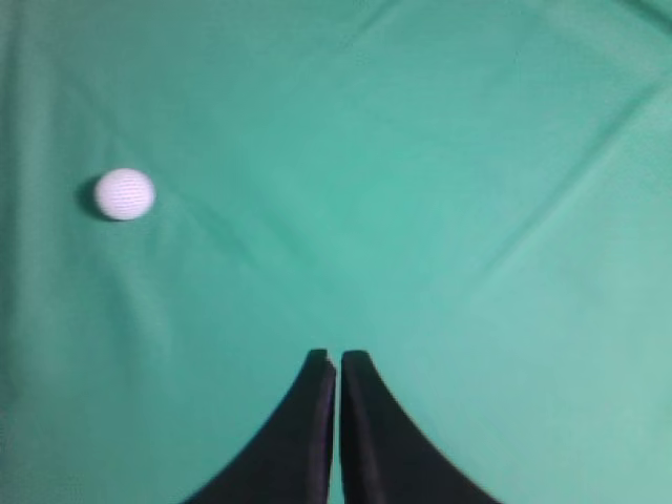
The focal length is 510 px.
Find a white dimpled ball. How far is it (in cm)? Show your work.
Location: (124, 193)
Endpoints: (124, 168), (124, 219)
Size in the image = 219 - 168 = 51 px
Physical size ≈ 4.4 cm
Depth = focal length × physical size / size in the image = 510 × 4.4 / 51 = 44.0 cm
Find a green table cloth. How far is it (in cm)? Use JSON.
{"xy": [425, 184], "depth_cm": 44.3}
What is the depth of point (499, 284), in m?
0.41
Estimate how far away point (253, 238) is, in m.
0.44
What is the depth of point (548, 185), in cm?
43.4
